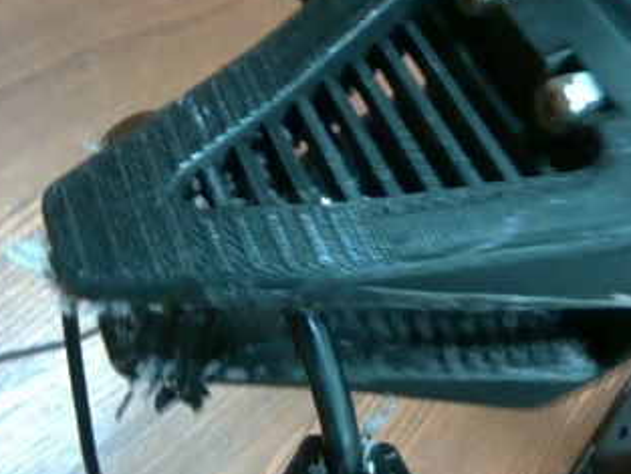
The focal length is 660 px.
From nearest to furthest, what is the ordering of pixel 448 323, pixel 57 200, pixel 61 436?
pixel 57 200
pixel 448 323
pixel 61 436

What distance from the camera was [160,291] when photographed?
77mm

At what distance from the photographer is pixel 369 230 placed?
76 millimetres

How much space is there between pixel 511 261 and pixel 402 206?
0.55 inches

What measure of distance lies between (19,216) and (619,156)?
0.524m

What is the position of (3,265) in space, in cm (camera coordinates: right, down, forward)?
(-23.4, 2.1, 50.7)

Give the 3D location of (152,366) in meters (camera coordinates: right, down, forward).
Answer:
(-0.024, 0.019, 0.097)

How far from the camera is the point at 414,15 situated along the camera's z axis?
91 mm

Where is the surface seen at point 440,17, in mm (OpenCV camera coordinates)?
(18, -31, 92)

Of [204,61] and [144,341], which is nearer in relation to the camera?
[144,341]

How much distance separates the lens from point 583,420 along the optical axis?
2.063ft

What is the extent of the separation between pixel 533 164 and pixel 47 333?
1.567 ft

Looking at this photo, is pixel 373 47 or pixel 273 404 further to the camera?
pixel 273 404

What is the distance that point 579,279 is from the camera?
0.251 feet

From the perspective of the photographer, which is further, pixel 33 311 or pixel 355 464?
pixel 33 311

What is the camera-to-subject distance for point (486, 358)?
4.15 inches

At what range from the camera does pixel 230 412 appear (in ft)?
1.702

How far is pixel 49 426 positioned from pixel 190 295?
1.467 feet

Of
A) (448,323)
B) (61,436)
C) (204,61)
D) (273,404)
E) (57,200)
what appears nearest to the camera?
(57,200)

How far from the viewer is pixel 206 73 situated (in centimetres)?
65.1

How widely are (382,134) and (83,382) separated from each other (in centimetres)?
44.5

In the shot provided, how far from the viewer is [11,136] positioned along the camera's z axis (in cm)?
55.4
